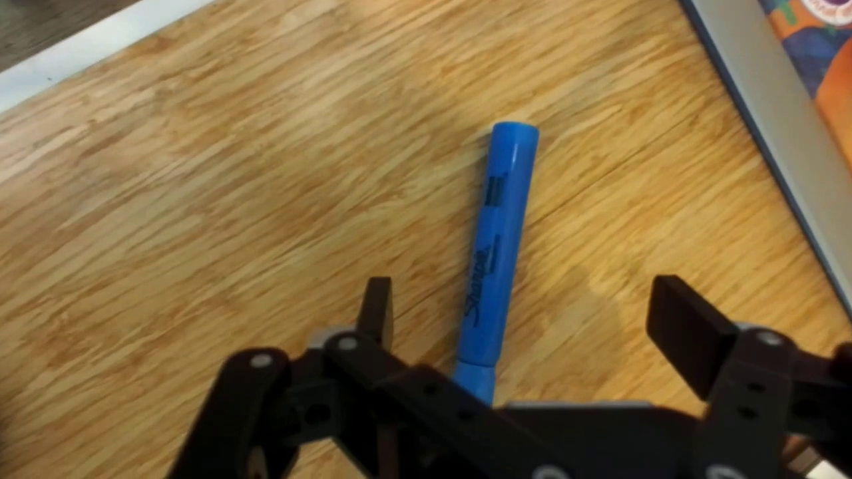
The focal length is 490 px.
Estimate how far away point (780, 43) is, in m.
0.186
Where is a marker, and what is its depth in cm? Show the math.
Location: (498, 252)
Endpoints: (471, 257), (515, 265)
Size in pixels = sqrt((515 - 471)^2 + (265 - 257)^2) = 45 px
Physical size: about 1.6 cm
Depth = focal length * physical size / size in pixels = 490 * 1.6 / 45 = 17.4 cm
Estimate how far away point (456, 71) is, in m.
0.196
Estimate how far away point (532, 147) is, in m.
0.182
